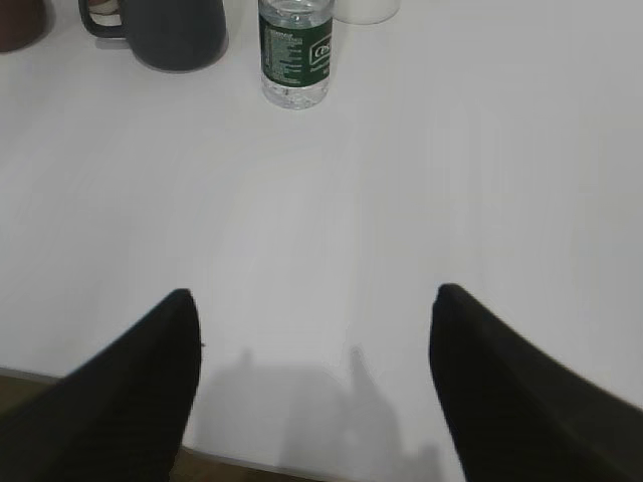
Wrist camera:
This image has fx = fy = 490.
1. please estimate depth for pixel column 612, row 325
About 312 millimeters
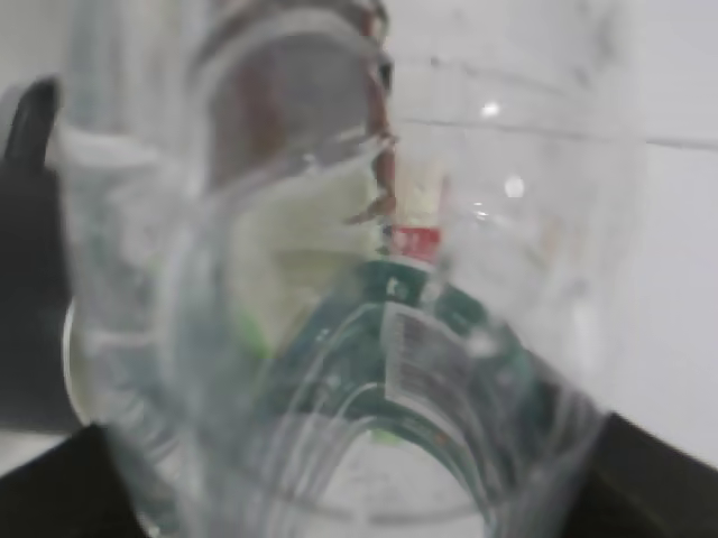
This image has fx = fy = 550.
2. please estimate depth for pixel column 689, row 472
About 66 millimeters
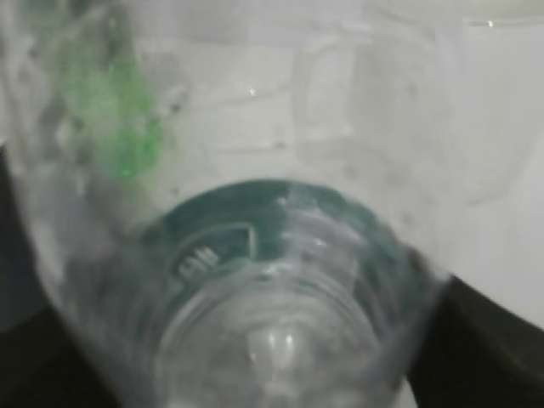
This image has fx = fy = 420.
3. please estimate depth for pixel column 14, row 342
About 74 millimeters
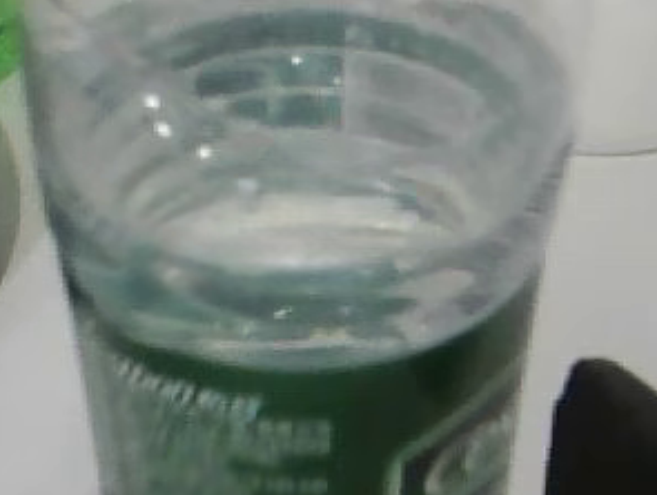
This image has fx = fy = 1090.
4. please estimate depth for pixel column 130, row 406
About 116 millimeters
